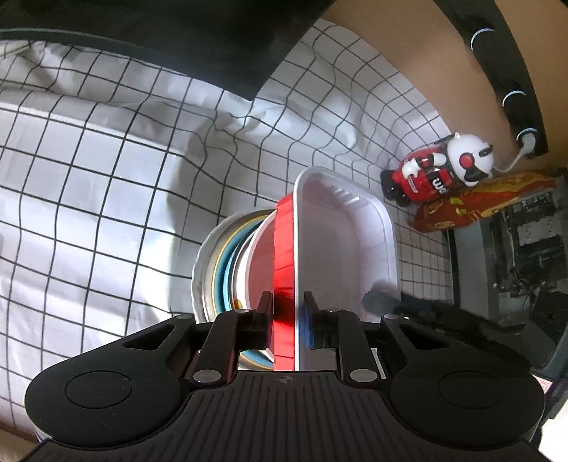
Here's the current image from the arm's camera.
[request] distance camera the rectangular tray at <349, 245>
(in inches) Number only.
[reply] 7.9
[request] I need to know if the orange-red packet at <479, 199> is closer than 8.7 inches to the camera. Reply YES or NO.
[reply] NO
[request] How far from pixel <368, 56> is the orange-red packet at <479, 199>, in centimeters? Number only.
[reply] 32.6
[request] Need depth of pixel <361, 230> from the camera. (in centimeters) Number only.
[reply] 20.5
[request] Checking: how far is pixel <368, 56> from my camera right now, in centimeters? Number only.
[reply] 32.9
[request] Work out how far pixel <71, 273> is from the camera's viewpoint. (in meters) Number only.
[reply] 0.197
